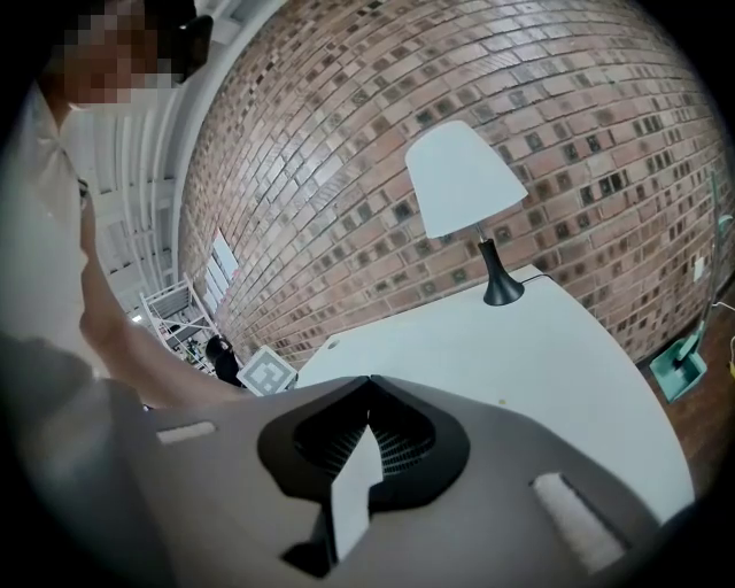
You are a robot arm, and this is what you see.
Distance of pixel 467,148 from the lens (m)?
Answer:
0.206
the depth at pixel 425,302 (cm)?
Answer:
55.1
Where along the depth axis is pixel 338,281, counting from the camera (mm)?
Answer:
657
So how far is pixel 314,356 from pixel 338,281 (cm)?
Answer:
32.3
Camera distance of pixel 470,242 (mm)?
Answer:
424
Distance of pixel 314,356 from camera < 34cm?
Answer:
No
